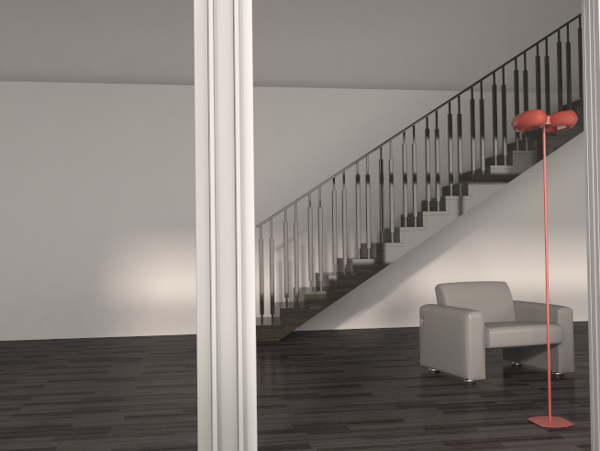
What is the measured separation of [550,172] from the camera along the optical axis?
10.5 meters

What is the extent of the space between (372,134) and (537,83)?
2.10 meters

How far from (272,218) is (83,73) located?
3.58 metres

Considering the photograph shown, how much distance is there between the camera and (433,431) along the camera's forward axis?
4496 millimetres

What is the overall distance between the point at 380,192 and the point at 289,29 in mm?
3171

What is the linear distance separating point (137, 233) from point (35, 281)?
1.27 metres

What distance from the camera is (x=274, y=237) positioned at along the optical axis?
10002mm

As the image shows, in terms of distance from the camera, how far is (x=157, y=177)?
984cm

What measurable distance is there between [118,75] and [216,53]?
26.1 ft

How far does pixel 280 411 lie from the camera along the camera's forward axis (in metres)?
5.16

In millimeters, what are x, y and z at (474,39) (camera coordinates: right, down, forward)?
(2489, -2639, 11455)

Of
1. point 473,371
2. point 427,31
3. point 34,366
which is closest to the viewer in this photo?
point 473,371

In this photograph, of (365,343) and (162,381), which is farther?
(365,343)

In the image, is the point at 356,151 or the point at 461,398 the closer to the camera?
the point at 461,398

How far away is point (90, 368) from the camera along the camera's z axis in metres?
7.18

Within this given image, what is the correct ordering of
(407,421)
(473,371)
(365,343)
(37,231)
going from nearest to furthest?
(407,421), (473,371), (365,343), (37,231)

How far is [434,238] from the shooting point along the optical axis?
10.3 metres

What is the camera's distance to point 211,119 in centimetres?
316

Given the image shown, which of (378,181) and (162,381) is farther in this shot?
(378,181)

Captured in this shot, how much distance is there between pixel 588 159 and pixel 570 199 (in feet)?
24.1

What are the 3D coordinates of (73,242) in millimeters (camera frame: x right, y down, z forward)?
(-2647, 193, 9698)

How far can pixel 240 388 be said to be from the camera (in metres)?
3.15

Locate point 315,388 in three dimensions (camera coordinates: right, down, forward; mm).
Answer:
(112, 1188, 5920)
